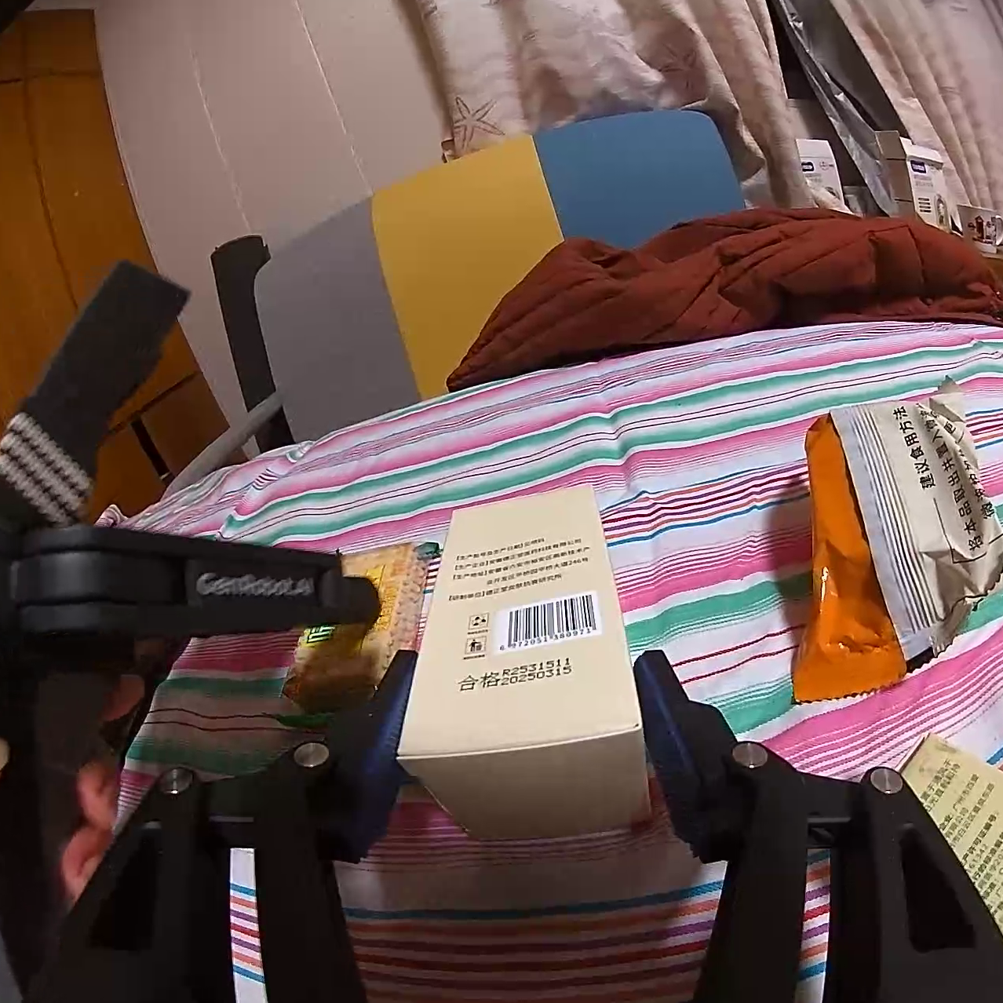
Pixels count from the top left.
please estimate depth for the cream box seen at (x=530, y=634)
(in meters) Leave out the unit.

0.109

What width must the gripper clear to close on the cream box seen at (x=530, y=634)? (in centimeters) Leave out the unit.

4.8

